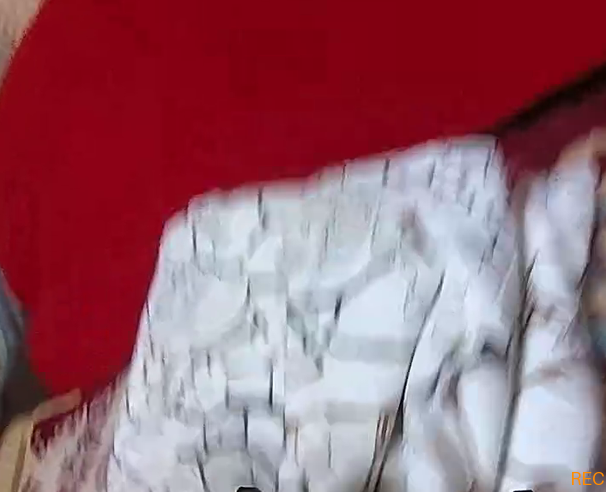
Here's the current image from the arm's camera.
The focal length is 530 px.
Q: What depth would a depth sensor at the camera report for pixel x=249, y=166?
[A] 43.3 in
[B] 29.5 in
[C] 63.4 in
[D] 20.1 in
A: D
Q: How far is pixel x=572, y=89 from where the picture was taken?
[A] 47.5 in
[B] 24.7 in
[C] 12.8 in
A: C
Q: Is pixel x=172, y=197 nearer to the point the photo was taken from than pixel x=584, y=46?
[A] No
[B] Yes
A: A
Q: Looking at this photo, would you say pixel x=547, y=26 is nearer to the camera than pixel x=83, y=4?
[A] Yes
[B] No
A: A
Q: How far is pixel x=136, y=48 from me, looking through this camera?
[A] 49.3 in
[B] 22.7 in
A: B
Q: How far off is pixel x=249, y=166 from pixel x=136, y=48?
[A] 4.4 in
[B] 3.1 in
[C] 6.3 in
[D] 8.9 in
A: D
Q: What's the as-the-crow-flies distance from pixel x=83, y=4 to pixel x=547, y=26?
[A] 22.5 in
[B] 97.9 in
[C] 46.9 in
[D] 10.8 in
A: A
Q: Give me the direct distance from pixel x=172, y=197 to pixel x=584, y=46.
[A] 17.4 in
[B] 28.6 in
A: A
